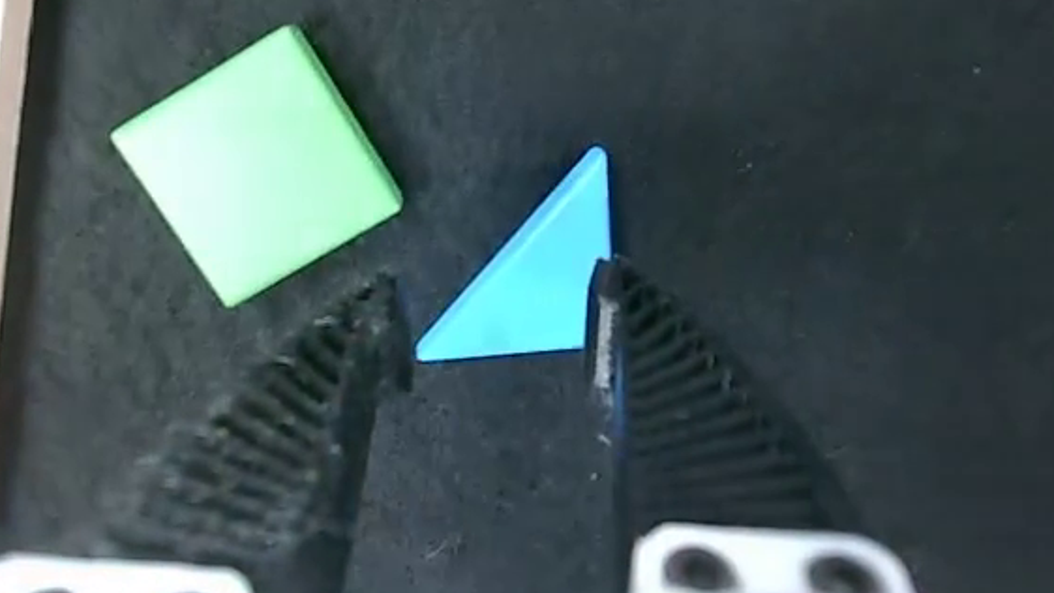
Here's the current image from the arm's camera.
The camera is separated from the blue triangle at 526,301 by 14.5cm.
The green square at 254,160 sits 13.9cm from the camera.
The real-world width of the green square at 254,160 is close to 3.5cm.
